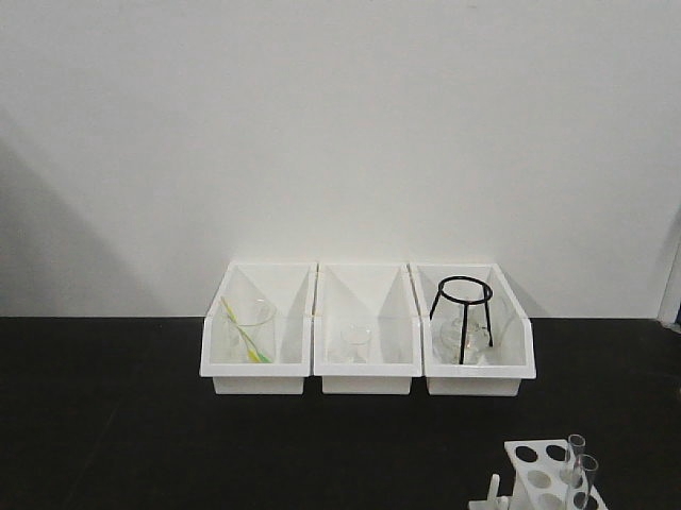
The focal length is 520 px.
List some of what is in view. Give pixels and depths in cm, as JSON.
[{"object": "yellow green plastic dropper", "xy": [254, 352], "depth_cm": 84.0}, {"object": "clear glass flask", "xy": [449, 321], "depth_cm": 94.7}, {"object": "black wire tripod stand", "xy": [464, 290], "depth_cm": 92.0}, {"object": "small clear glass beaker", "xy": [354, 339], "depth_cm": 88.5}]
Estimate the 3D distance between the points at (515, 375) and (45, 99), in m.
0.818
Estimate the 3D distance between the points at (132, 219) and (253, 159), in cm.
24.0
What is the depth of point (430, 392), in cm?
77.6
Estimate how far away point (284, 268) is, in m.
0.917
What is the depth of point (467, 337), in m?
0.841
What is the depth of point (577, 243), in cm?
91.1
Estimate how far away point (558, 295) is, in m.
0.953
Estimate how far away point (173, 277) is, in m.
0.936
